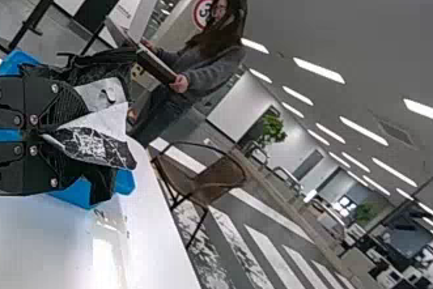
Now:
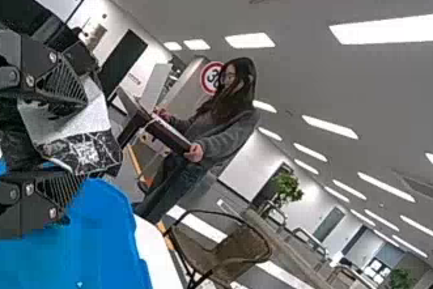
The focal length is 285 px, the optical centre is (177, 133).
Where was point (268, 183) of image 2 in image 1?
[255, 125]
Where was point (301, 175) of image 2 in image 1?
[287, 118]
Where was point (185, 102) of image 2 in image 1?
[176, 38]
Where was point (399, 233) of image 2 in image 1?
[369, 174]
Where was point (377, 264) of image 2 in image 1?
[345, 201]
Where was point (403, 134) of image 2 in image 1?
[387, 79]
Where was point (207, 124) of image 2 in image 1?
[195, 58]
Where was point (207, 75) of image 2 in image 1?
[199, 9]
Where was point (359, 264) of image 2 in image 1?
[329, 200]
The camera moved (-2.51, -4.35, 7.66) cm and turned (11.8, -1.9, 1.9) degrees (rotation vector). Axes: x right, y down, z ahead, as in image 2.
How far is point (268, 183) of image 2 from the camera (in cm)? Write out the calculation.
Match in image 1: (255, 125)
Lens distortion: small
With the camera's turn undone = (255, 125) rotated by (-11.8, 1.9, -1.9) degrees = (267, 182)
Disparity in x = 267 - 268 = -1 px, too small to triangulate
Depth by eye: about 728.0 cm
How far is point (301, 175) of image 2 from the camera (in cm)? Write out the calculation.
Match in image 1: (287, 118)
Lens distortion: small
With the camera's turn undone = (287, 118) rotated by (-11.8, 1.9, -1.9) degrees = (300, 173)
Disparity in y = 173 - 175 = -2 px, too small to triangulate
Depth by eye: about 730.0 cm
